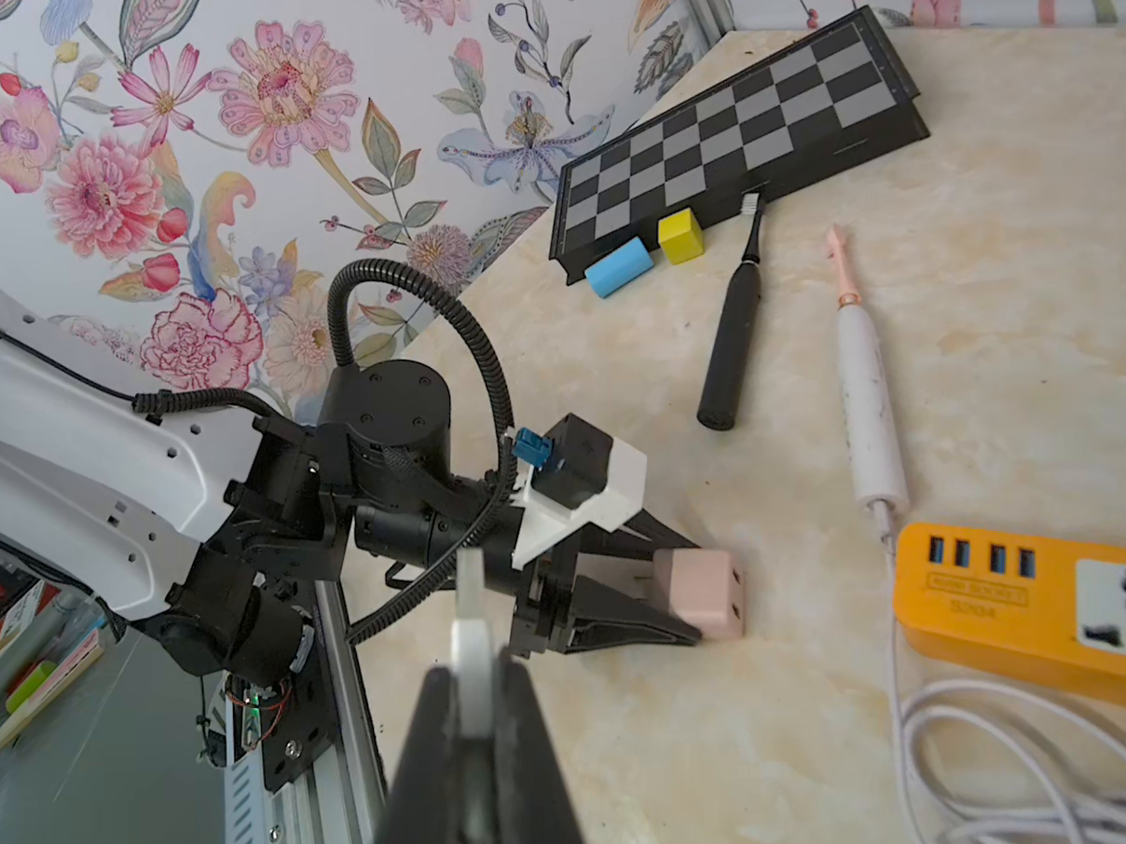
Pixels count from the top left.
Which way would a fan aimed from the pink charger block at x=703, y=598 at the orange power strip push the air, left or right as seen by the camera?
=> right
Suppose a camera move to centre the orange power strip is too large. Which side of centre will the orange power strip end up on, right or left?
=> left
